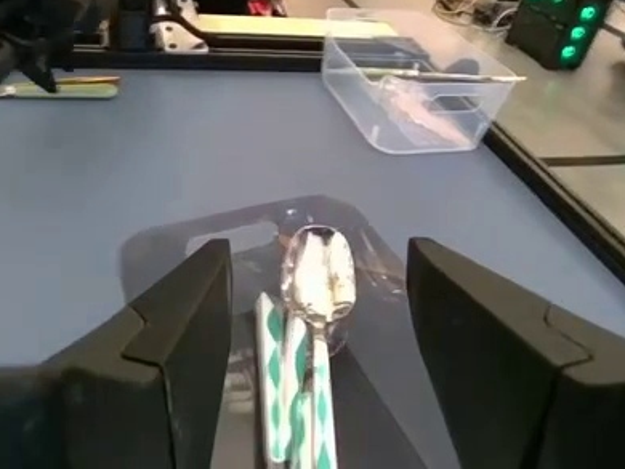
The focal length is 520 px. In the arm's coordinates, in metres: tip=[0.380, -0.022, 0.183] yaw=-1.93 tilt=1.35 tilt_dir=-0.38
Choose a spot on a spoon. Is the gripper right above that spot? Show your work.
Spoon: at (318, 269)
Where the gripper would land: below the picture
Offset right in the picture ≈ 0.034 m
Offset up in the picture ≈ 0.132 m
Picture right, in the arm's axes = (cos(yaw), sin(yaw)) = (cos(-1.93), sin(-1.93)) = (-0.352, -0.936)
Picture up, in the arm's axes = (-sin(yaw), cos(yaw)) = (0.936, -0.352)
Move = offset right · picture right + offset up · picture up = 0.034 · (-0.352, -0.936) + 0.132 · (0.936, -0.352) = (0.112, -0.078) m
Target = tip + move = (0.380, -0.022) + (0.112, -0.078) = (0.492, -0.100) m
Length of the move = √(0.112² + (-0.078)²) = 0.136 m
Lined up (within 0.02 m)? 0.136 ≥ 0.02, so no
